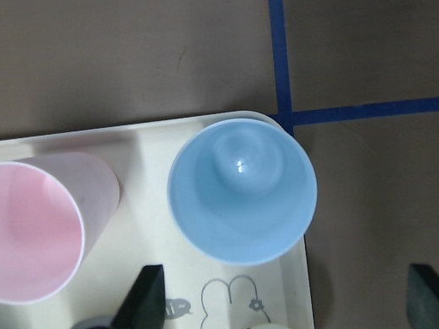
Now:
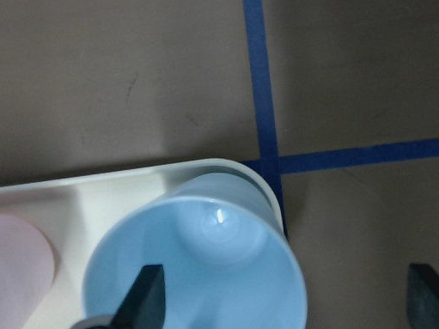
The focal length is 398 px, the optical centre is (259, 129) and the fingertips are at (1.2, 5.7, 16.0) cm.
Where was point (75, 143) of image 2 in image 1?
[137, 98]
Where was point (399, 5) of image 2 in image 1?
out of view
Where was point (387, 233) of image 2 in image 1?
[374, 172]
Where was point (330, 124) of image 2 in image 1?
[331, 88]
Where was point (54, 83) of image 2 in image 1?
[122, 53]
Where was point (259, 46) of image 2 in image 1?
[279, 28]
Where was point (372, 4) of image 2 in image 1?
out of view
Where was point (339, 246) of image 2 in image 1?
[337, 182]
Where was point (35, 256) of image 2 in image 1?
[105, 185]
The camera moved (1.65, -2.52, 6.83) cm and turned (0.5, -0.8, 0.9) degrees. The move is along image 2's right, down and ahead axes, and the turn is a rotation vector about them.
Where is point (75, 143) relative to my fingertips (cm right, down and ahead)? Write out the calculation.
In image 1: (137, 98)
Lens distortion: small
Without the rotation = (137, 98) rotated by (-0.5, 0.8, -0.9) degrees = (143, 103)
Shift in x = 143 - 75 = 68 px
Pixels from centre = 143 - 259 = -116 px
Depth = (focal length * move right - pixels from centre * move ahead) / shift = (398 * 1.65 - (-116) * 6.83) / 68 = (656.7 - (-792.28)) / 68 = 1448.98 / 68 = 21.3 cm
Right of the camera = (x - centre x) * depth / focal length = (75 - 259) * 21.3 / 398 = -9.8 cm
Down from the camera = (y - centre y) * depth / focal length = (143 - 129) * 21.3 / 398 = 0.7 cm
Offset = (right, down, depth) - fingertips = (-9.8, 0.7, 21.3) - (1.2, 5.7, 16.0) = (-11.0, -5.0, 5.3) cm
If I closed now, would that point be between the fingertips? no
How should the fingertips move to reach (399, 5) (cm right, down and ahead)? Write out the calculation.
In image 1: out of view, so can't triangulate
Depth by eye: about 20.5 cm
Right of the camera = (x - centre x) * depth / focal length = (399 - 259) * 20.5 / 398 = 7.2 cm
Down from the camera = (y - centre y) * depth / focal length = (5 - 129) * 20.5 / 398 = -6.4 cm
Offset = (right, down, depth) - fingertips = (7.2, -6.4, 20.5) - (1.2, 5.7, 16.0) = (6.0, -12.1, 4.5) cm
If I closed now, would that point be between the fingertips? no
